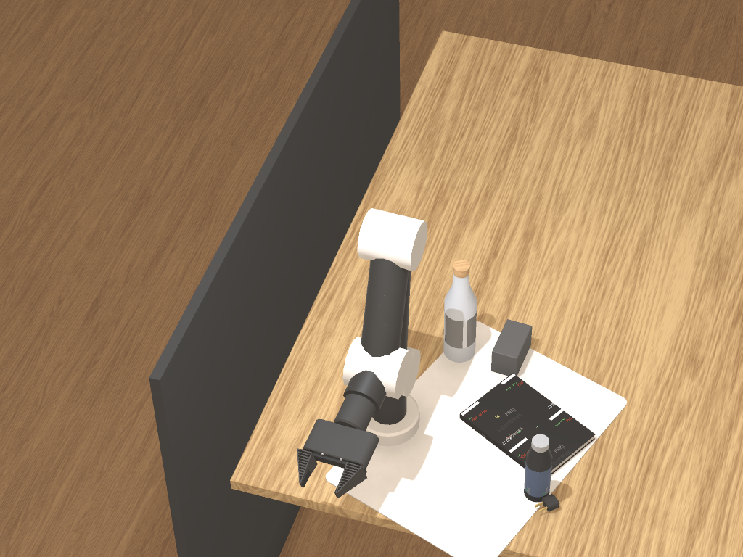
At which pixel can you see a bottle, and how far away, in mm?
(460, 316), 3345 mm

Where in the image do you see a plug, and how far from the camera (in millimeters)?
[548,503], 3184 millimeters

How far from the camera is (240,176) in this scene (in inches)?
198.10

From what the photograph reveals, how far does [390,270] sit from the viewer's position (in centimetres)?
302.3

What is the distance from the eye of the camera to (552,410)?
131.29 inches

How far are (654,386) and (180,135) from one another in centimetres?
214.8

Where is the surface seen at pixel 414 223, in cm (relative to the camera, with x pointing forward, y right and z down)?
(301.0, 7.1, -9.0)

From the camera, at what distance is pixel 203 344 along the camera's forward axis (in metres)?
3.286

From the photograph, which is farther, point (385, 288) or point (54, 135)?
point (54, 135)

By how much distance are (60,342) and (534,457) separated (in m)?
1.833

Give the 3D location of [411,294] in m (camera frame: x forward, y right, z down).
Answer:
(3.564, 0.079, 0.032)

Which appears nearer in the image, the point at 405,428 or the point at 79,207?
the point at 405,428

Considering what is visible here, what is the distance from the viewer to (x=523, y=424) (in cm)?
331.2

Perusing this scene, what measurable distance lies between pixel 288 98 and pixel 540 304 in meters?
1.898

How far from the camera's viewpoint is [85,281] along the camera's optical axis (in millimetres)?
4763

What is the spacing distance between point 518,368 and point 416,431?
0.784ft

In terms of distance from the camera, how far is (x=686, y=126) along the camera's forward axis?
389.2 centimetres

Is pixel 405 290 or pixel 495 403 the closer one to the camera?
pixel 405 290

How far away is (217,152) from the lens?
5.102 metres
